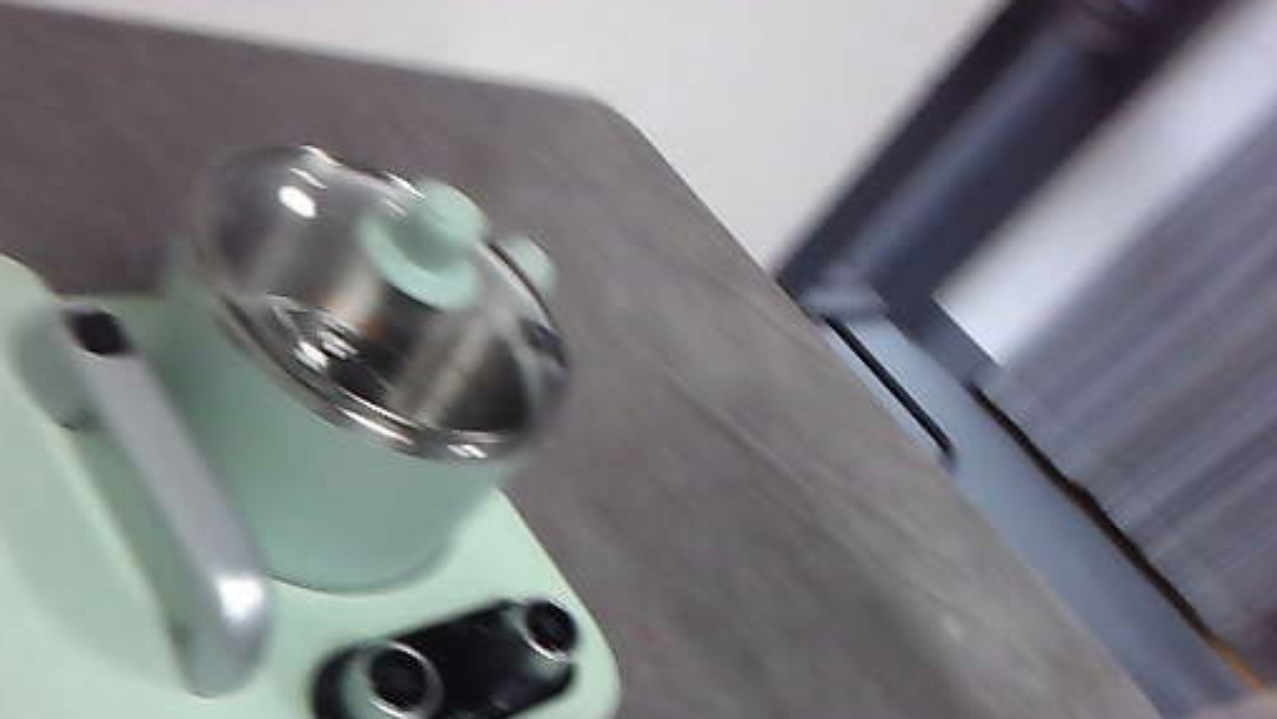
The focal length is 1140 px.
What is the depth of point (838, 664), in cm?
70.0
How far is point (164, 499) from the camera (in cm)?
34.0
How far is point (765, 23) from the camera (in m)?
1.20
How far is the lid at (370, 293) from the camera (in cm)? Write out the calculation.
Actual size ≈ 15.5 cm
Edges: (193, 216), (564, 379)
Size in the image = √((564 − 193)² + (379 − 216)²) = 405 px
Distance = focal length × actual size / size in the image = 1140 × 15.5 / 405 = 43.6 cm
